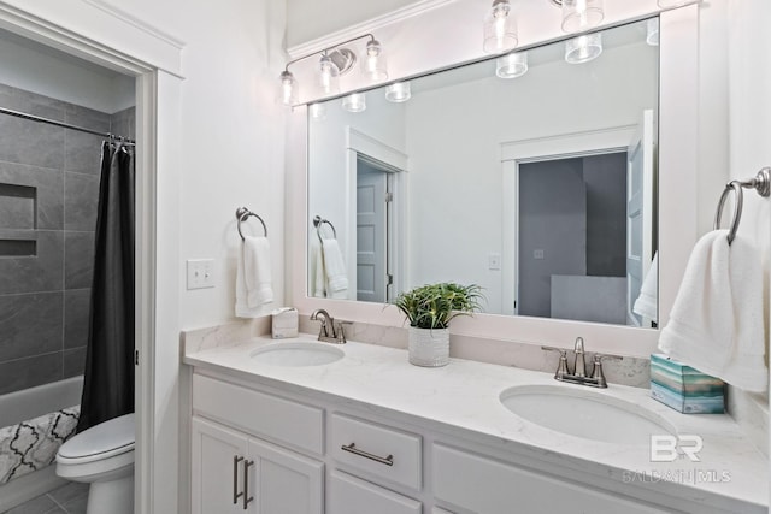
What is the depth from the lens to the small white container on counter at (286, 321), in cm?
174.6
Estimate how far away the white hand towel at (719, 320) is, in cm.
80.8
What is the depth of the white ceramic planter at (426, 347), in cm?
132.2
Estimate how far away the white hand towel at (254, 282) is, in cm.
160.3
